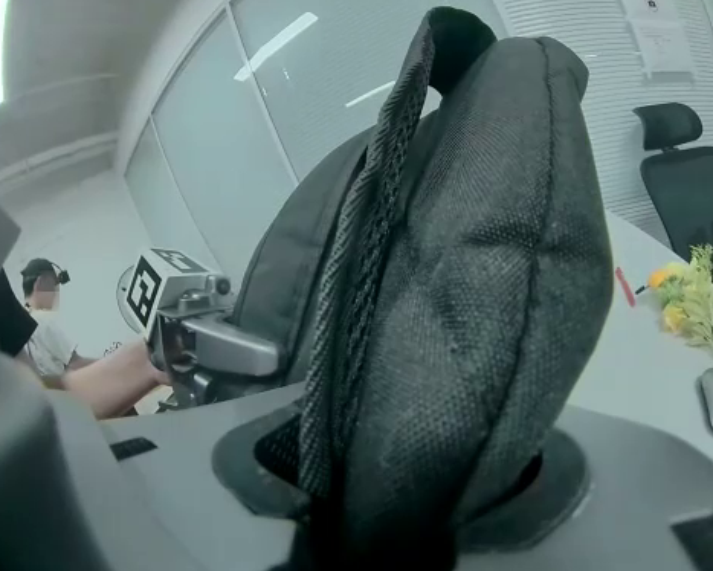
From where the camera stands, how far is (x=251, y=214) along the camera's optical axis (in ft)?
4.274

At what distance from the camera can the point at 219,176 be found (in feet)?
4.090

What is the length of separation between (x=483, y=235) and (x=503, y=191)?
0.049ft

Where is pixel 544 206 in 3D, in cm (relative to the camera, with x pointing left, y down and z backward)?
(-5.2, -2.1, -4.9)

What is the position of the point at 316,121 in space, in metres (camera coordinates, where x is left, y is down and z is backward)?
(0.195, -0.705, -0.870)

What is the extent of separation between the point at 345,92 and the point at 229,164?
0.797 m

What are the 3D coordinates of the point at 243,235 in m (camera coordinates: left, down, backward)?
(0.732, -0.306, -1.425)

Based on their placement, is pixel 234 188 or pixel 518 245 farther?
pixel 234 188

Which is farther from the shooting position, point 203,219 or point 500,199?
point 203,219

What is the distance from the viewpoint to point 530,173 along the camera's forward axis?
0.167 ft

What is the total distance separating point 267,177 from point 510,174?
4.253ft

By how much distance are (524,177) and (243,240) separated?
162.5cm

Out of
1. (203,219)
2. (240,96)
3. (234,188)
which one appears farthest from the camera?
(203,219)

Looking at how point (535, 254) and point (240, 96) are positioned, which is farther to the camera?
point (240, 96)

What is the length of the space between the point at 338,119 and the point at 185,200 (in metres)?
1.376

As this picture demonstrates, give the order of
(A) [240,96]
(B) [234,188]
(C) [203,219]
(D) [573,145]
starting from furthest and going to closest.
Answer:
(C) [203,219]
(B) [234,188]
(A) [240,96]
(D) [573,145]

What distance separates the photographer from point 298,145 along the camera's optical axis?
0.964 metres

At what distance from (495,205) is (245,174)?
4.670 feet

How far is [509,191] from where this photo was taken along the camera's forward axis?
2.08 inches

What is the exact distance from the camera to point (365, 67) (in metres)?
0.676

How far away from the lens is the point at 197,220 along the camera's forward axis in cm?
155.5

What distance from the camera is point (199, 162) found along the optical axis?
1.256m

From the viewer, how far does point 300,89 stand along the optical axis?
0.812 metres
